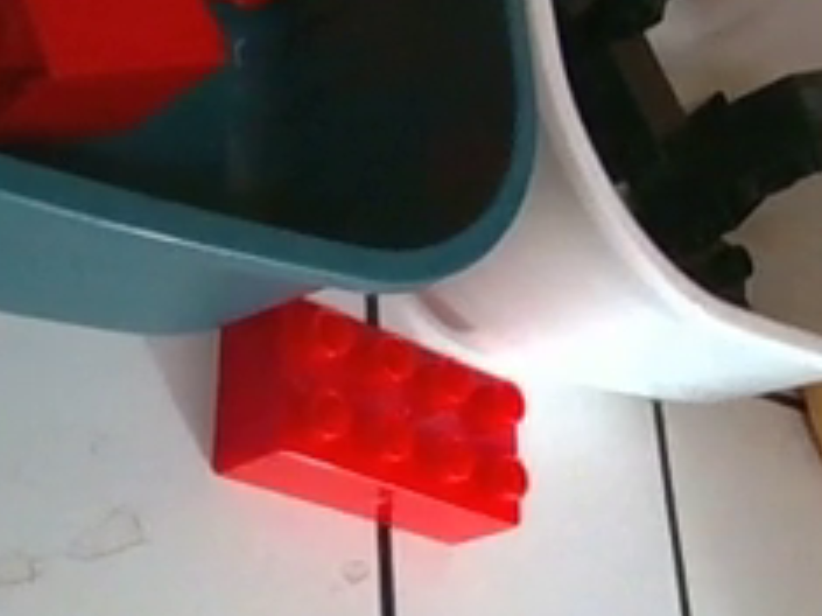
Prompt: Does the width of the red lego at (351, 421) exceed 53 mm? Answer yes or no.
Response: No

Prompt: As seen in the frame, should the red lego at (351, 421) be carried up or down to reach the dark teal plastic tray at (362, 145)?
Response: Up

